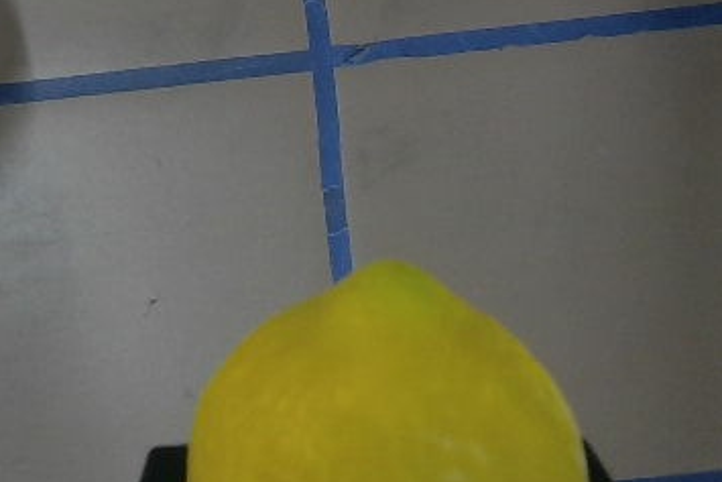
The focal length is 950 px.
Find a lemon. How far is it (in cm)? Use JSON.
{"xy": [387, 476], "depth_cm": 12.2}
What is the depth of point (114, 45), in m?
0.431
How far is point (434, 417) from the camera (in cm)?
12.6
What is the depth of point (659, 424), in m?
0.478
